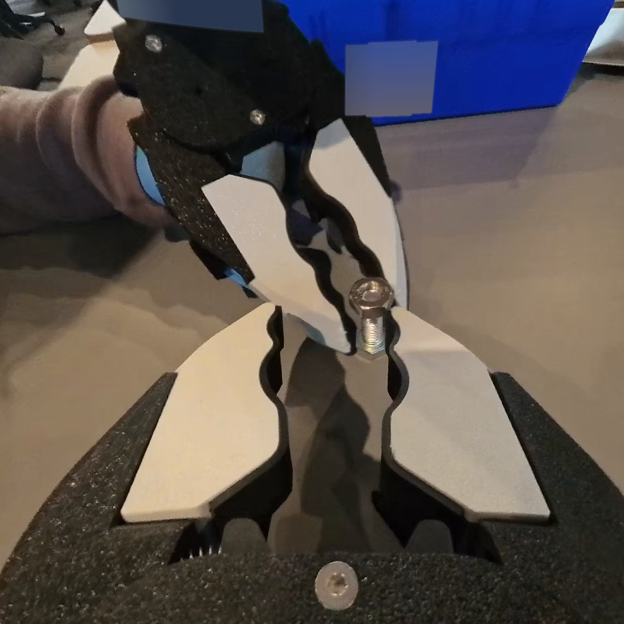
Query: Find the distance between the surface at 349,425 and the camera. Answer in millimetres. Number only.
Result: 160
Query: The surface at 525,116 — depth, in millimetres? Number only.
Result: 278
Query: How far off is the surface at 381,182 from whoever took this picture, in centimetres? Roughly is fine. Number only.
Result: 17
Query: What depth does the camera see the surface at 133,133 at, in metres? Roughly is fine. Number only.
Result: 0.15
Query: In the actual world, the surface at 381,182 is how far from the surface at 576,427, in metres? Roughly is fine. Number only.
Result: 0.14
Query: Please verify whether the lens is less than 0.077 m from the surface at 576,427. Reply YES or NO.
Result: NO.
